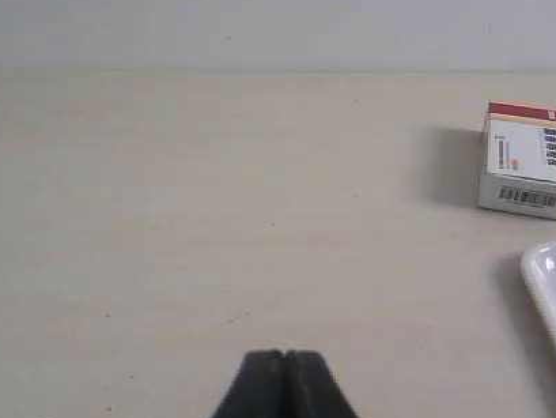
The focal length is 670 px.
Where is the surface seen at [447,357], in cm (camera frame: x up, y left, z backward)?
(-8.0, -9.2, -35.9)

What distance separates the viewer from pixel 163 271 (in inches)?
16.40

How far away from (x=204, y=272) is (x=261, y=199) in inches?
3.55

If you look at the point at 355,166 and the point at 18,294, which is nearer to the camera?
the point at 18,294

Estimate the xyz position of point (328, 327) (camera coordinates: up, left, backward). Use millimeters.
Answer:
(-67, -28, -377)

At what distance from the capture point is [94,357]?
14.10 inches

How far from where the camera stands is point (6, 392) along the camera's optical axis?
339mm

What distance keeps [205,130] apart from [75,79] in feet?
0.556

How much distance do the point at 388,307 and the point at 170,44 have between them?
0.390 m

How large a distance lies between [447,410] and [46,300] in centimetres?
23.4

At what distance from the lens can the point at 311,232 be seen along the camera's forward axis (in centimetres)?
45.2

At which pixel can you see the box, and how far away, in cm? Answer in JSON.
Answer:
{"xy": [526, 159], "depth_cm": 47.0}

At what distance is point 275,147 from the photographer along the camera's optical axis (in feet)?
1.802

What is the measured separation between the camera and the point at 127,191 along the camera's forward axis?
0.492 m

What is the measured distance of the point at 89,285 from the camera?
1.334 ft

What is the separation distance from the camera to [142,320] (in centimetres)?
38.1

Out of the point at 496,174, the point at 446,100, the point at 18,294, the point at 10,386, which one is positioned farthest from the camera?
the point at 446,100

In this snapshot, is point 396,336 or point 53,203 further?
point 53,203
